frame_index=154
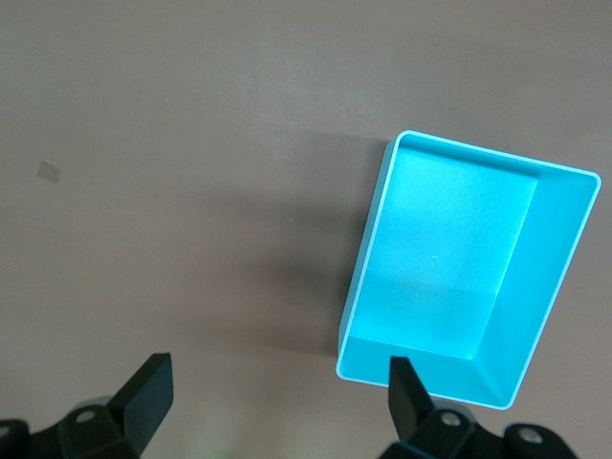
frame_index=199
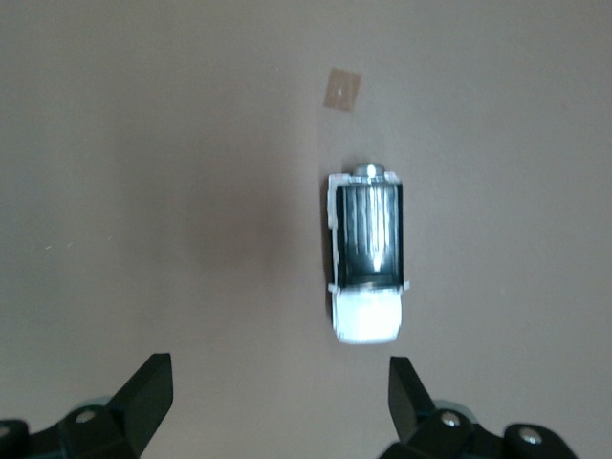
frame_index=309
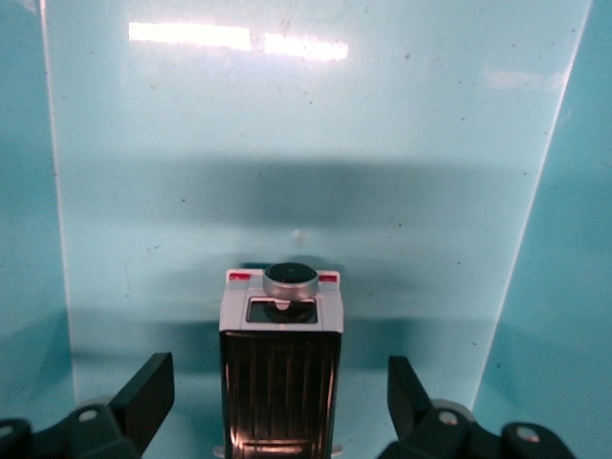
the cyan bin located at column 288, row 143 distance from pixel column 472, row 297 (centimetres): 12
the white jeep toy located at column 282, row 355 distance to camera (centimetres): 13
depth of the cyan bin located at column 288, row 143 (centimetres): 16
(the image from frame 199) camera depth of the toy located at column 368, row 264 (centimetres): 25
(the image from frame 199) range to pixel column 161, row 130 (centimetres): 28
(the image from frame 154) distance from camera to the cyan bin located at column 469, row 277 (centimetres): 54
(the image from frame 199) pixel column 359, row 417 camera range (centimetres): 31
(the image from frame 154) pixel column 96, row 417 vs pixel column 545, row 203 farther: pixel column 545, row 203
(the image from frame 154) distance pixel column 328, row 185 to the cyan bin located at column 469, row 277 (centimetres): 25
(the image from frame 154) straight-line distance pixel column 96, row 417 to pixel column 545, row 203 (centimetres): 55
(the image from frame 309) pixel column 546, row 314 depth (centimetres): 16
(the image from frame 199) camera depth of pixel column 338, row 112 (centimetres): 28
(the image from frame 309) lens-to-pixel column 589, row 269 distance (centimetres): 14
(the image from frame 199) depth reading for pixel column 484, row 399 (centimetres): 31
